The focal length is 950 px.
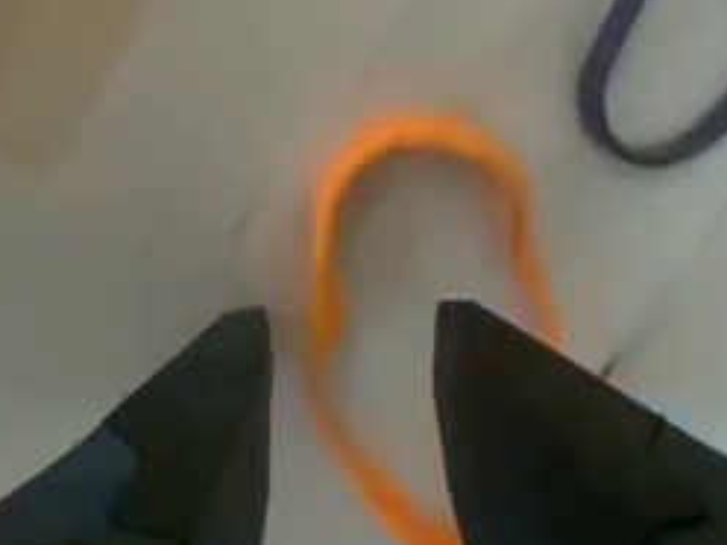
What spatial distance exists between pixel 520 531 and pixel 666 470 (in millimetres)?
17

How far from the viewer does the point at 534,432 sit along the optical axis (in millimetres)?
78

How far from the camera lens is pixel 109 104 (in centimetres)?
8.7

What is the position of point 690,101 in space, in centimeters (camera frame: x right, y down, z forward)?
(4.1, -2.2, 12.2)

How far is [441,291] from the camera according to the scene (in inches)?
4.71

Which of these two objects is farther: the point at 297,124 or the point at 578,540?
the point at 297,124

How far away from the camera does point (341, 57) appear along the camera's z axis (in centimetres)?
9.6

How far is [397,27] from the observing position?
0.097 meters

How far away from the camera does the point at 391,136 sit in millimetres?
103

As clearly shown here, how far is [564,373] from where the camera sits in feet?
0.288

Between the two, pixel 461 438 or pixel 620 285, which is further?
pixel 620 285

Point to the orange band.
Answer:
[417,323]

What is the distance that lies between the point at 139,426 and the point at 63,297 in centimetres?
2.9

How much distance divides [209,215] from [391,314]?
29 millimetres

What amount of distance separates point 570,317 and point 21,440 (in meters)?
0.073

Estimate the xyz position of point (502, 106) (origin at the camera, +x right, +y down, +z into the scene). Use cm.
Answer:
(1.6, -1.9, 10.9)

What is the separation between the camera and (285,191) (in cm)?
10.2

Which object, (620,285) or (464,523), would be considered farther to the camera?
(620,285)
